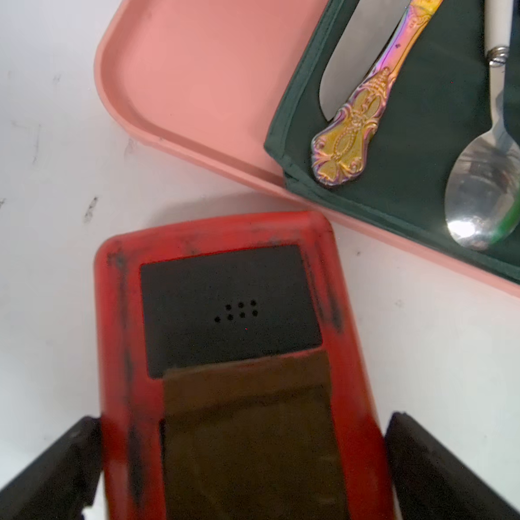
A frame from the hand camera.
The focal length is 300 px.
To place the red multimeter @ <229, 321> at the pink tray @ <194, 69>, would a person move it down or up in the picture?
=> up
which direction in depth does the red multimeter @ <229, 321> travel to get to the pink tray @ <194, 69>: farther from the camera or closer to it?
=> farther
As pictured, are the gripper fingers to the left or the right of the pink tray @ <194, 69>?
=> right
